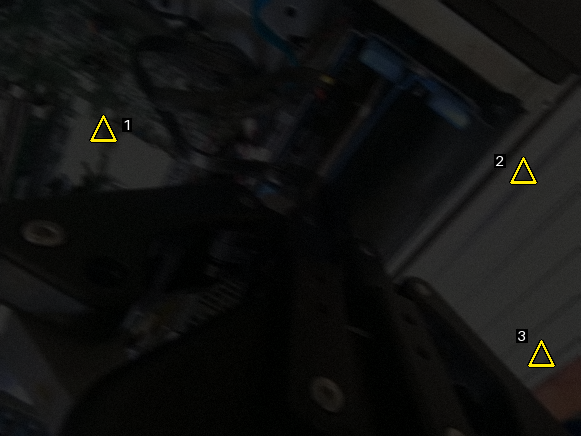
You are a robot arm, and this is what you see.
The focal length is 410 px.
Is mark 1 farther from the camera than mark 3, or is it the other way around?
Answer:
mark 3
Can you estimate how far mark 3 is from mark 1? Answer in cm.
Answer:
approx. 45.1 cm
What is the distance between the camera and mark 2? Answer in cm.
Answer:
approx. 31.3 cm
